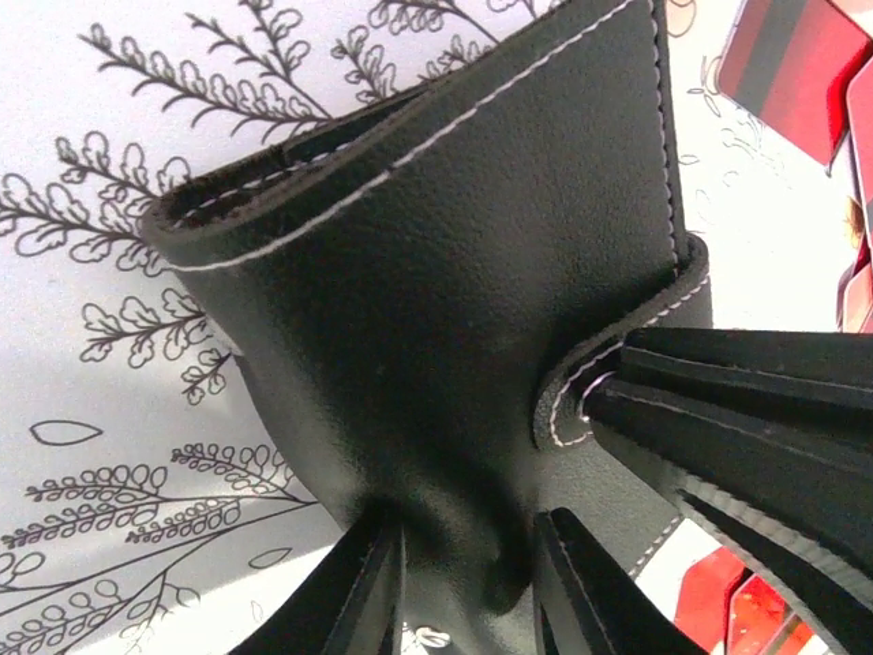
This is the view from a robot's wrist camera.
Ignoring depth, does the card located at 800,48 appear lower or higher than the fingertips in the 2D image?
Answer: higher
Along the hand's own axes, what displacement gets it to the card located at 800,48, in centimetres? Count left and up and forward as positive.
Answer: (-6.8, 7.2, 6.3)
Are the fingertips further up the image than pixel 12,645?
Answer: yes
